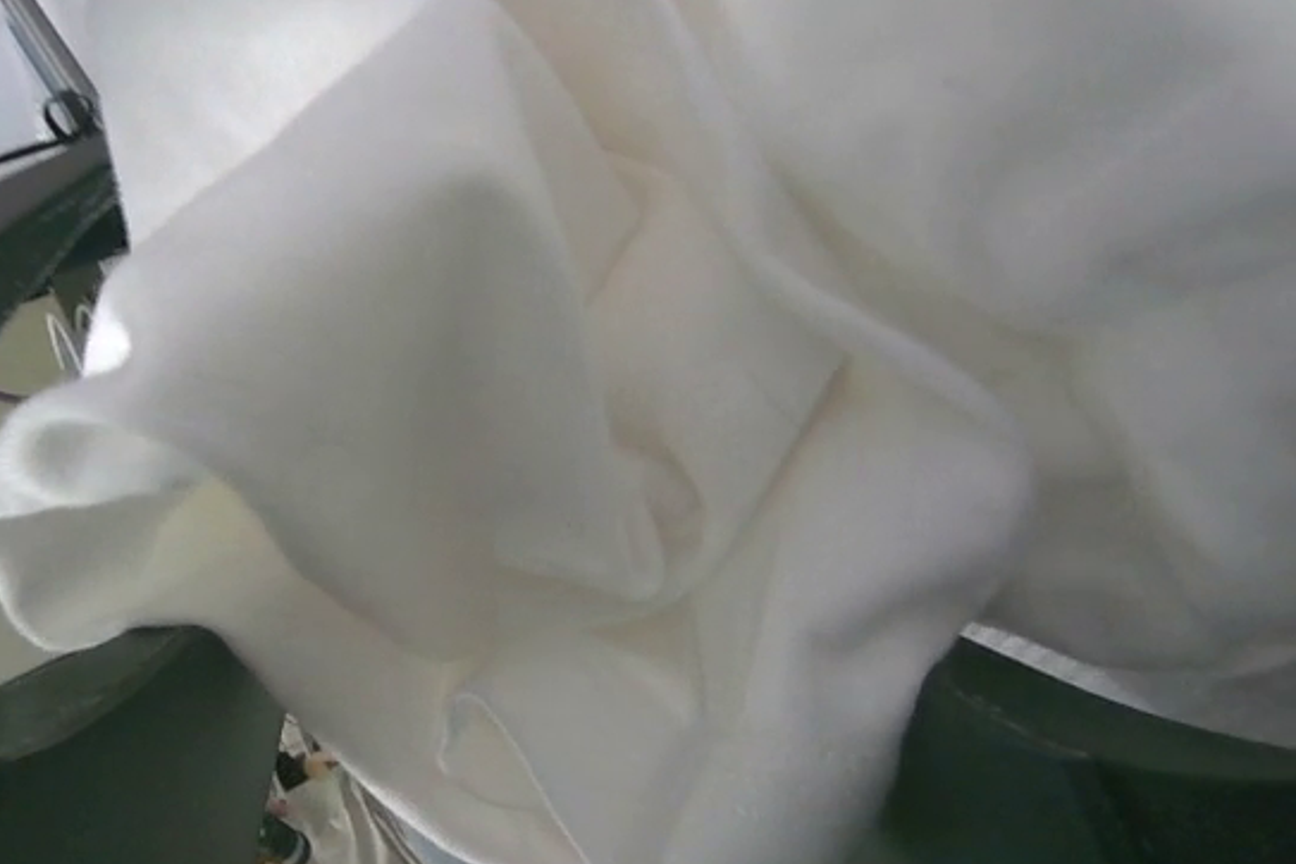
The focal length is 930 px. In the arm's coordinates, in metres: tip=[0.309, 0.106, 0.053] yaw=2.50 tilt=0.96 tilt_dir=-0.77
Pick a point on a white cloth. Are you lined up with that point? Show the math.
White cloth: at (671, 292)
Spot straight below the gripper: (698, 473)
Offset right in the picture ≈ 0.016 m (as if seen from straight overhead; perspective puts the point's pixel left of the landing spot)
Offset up in the picture ≈ 0.058 m
Picture right, in the arm's axes = (cos(yaw), sin(yaw)) = (cos(2.50), sin(2.50)) = (-0.801, 0.598)
Picture up, in the arm's axes = (-sin(yaw), cos(yaw)) = (-0.598, -0.801)
Move = offset right · picture right + offset up · picture up = 0.016 · (-0.801, 0.598) + 0.058 · (-0.598, -0.801) = (-0.048, -0.037) m
Goal = tip + move = (0.309, 0.106) + (-0.048, -0.037) = (0.261, 0.069) m
Length of the move = √((-0.048)² + (-0.037)²) = 0.061 m
Lined up (within 0.02 m)? 0.061 ≥ 0.02, so no
